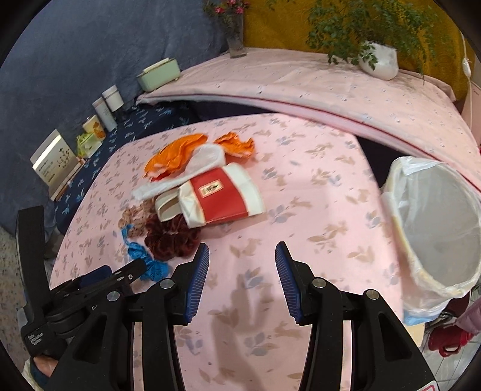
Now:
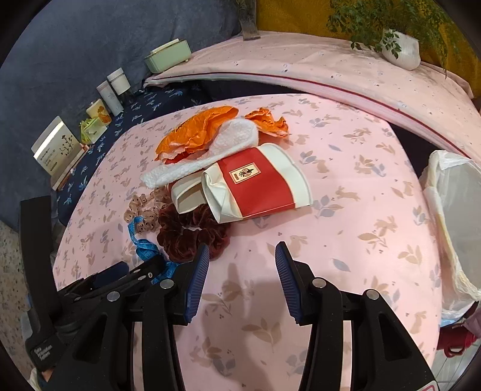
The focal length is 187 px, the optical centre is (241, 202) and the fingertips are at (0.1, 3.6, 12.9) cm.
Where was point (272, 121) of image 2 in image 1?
[239, 143]
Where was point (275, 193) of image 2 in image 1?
[232, 204]
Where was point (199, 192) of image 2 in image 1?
[177, 204]
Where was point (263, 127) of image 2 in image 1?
[230, 150]
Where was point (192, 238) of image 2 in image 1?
[170, 240]
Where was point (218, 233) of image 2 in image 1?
[190, 236]
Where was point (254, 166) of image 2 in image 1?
[218, 182]
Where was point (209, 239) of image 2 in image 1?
[182, 240]
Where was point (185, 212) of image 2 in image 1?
[166, 220]
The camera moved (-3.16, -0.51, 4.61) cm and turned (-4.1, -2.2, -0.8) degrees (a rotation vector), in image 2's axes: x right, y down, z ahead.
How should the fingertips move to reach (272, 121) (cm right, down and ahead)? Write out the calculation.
Same point in image 1: (239, 143)
Lens distortion: too large to triangulate
Depth by eye ≈ 22.6 cm
Right of the camera ≈ 4.0 cm
Down from the camera ≈ -10.5 cm
Offset = (right, down, depth) − fingertips = (4.0, -10.5, 22.6) − (0.1, 3.6, 12.9) = (3.9, -14.1, 9.7) cm
Between the fingers? no
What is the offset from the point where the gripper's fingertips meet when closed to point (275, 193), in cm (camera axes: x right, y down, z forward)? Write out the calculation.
Same point in image 1: (232, 204)
Lens distortion: small
Without the rotation = (232, 204) rotated by (4.1, 2.2, 0.8) degrees = (239, 191)
Disparity in x = 239 − 275 = -36 px
Pixels from centre = 239 − 241 = -2 px
Depth = (focal length × move right − pixels from centre × move ahead) ÷ disparity = (187 × (-3.16) − (-2) × 4.61) ÷ (-36) = (-590.92 − (-9.22)) ÷ (-36) = -581.7 ÷ (-36) = 16.2 cm
Right of the camera = (x − centre x) × depth ÷ focal length = (275 − 241) × 16.2 ÷ 187 = 2.9 cm
Down from the camera = (y − centre y) × depth ÷ focal length = (193 − 202) × 16.2 ÷ 187 = -0.8 cm
Offset = (right, down, depth) − fingertips = (2.9, -0.8, 16.2) − (0.1, 3.6, 12.9) = (2.8, -4.4, 3.3) cm
Between the fingers? no
